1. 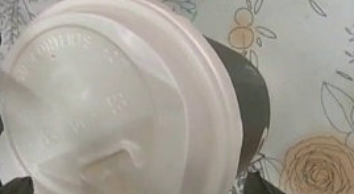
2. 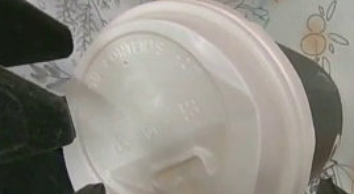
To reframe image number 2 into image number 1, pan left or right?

Right.

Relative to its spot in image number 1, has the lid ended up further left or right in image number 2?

Right.

